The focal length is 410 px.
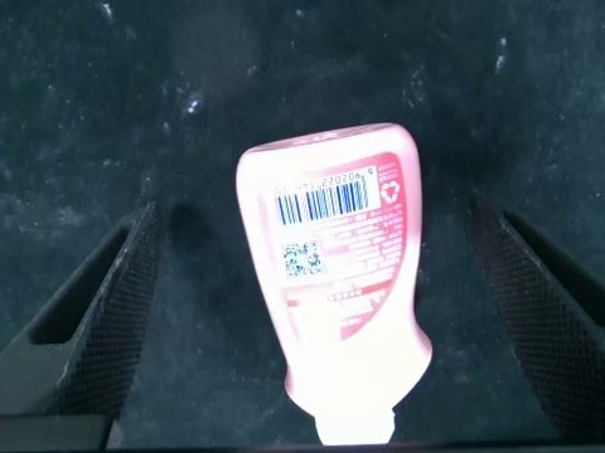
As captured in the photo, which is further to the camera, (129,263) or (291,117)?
(291,117)

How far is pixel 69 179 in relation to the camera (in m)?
0.126

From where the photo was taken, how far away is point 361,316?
10.9cm

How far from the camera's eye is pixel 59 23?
0.377 ft

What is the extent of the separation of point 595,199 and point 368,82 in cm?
9.1

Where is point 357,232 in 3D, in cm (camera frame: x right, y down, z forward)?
(1.3, 0.1, 10.1)

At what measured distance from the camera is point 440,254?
146 millimetres

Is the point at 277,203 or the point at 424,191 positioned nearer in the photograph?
the point at 277,203

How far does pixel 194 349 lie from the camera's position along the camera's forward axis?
0.146 meters

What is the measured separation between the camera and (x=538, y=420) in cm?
17.0

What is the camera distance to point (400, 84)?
12.9cm

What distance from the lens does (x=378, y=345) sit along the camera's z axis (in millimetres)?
111

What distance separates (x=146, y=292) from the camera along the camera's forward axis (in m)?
0.106

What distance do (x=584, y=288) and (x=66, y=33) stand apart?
0.148 meters

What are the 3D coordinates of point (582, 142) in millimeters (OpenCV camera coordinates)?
(94, -28, 141)

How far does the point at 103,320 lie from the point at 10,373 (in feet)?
0.059

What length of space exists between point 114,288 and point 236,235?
0.054 metres

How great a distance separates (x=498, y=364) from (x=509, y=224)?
8.4cm

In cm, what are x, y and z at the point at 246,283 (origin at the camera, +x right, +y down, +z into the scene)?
(-2.0, 2.0, 14.1)

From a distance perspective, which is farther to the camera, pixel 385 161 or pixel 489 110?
pixel 489 110
